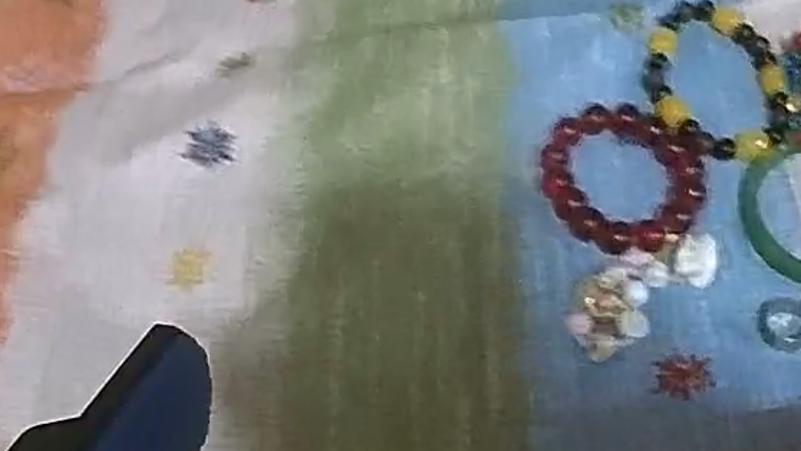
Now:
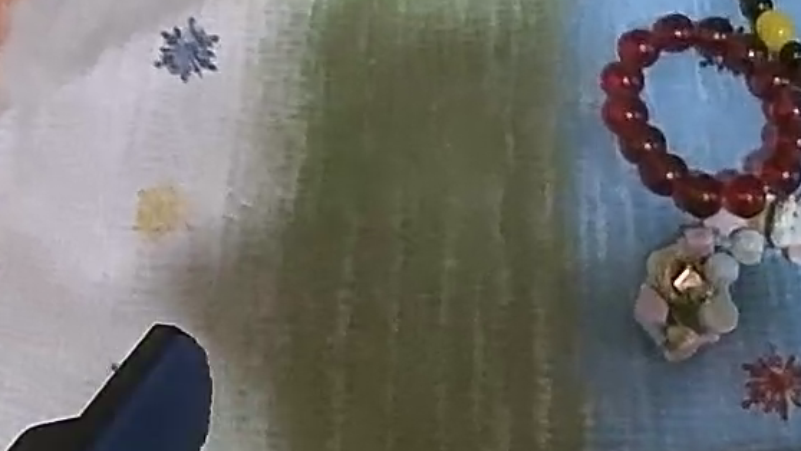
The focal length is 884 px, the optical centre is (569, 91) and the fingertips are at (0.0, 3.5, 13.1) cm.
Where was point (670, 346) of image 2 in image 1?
[595, 350]
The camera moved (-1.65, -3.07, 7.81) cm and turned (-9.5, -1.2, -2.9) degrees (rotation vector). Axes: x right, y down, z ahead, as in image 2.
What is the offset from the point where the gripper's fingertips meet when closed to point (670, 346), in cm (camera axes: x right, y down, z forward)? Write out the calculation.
Same point in image 1: (595, 350)
Lens distortion: small
Corrected for the turn = (595, 350) rotated by (9.5, 1.2, 2.9) degrees = (603, 198)
Parallax in y = 198 - 346 = -148 px
Pixels from centre = 198 - 91 = 107 px
Depth = (focal length · move down - pixels from centre · move ahead) / parallax = (884 · (-3.07) - 107 · 7.81) / (-148) = (-2713.88 - 835.67) / (-148) = -3549.55 / (-148) = 24.0 cm
Right of the camera ≈ 2.8 cm
Down from the camera ≈ 7.2 cm
Offset = (right, down, depth) - fingertips = (2.8, 7.2, 24.0) - (0.0, 3.5, 13.1) = (2.8, 3.7, 10.9) cm
Between the fingers? no
